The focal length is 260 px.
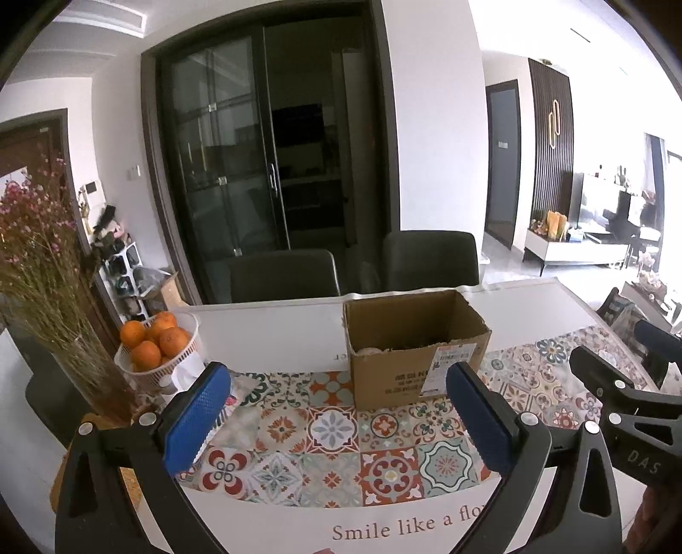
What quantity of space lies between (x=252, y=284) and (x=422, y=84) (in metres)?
1.385

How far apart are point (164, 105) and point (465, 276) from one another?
2030 millimetres

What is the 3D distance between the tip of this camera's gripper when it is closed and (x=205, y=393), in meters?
0.067

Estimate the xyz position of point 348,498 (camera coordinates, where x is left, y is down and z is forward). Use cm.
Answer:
(-1.6, 31.6, 30.4)

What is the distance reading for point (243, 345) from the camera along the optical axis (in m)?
0.634

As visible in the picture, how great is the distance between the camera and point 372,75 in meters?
1.220

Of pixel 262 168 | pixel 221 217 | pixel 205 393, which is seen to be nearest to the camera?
pixel 205 393

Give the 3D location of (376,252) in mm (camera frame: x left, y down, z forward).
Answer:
(-273, -265, 1856)

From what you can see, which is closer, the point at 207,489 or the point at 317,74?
the point at 207,489

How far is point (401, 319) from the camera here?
20.42 inches

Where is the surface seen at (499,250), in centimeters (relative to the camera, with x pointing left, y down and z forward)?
(-198.2, -48.6, 276.3)

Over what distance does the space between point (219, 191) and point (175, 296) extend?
0.829m

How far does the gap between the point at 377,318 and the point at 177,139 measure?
5.669 ft

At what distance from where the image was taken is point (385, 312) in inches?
20.00

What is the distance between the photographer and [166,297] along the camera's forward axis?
61.99 inches

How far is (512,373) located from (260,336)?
0.624m

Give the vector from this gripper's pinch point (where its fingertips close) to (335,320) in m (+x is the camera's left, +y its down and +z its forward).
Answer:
(0.007, 0.048, 0.570)

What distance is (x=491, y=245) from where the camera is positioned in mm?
2912

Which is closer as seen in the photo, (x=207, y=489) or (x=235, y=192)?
(x=207, y=489)

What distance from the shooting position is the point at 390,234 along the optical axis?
3.091 feet

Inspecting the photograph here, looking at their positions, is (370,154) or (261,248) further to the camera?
(261,248)

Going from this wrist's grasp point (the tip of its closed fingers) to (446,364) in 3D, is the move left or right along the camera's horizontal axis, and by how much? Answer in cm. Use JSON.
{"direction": "right", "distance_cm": 17.8}

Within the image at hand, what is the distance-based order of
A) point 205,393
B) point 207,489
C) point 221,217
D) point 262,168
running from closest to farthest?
point 205,393 → point 207,489 → point 262,168 → point 221,217

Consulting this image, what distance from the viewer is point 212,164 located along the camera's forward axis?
1406 mm

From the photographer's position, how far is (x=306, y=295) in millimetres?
838

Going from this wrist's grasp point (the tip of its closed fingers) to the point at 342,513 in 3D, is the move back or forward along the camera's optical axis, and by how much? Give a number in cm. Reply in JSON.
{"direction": "forward", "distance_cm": 15.2}

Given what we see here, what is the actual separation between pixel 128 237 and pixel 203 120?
3.305 ft
